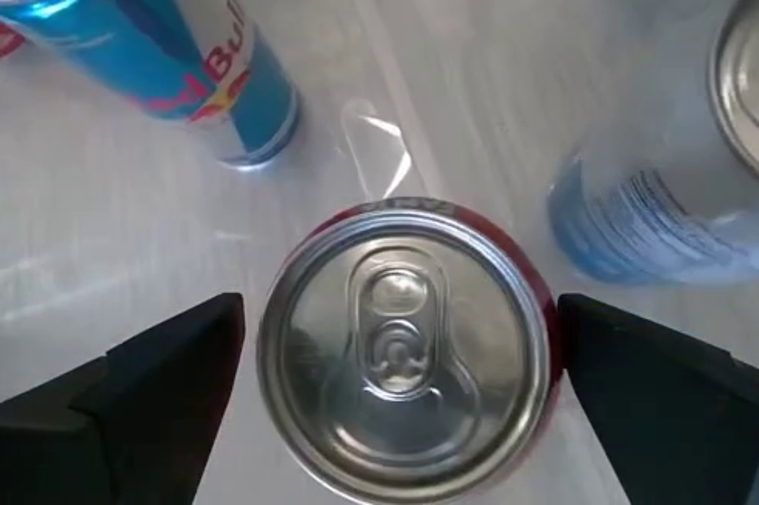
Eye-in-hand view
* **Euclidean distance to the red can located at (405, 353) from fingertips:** 0.018 m
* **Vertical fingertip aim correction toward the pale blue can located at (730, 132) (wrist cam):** up
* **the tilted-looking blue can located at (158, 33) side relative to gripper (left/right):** left
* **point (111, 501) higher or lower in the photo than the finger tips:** lower
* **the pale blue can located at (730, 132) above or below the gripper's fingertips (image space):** above
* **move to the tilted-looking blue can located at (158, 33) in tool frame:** left by 0.063 m, up by 0.059 m, forward by 0.042 m
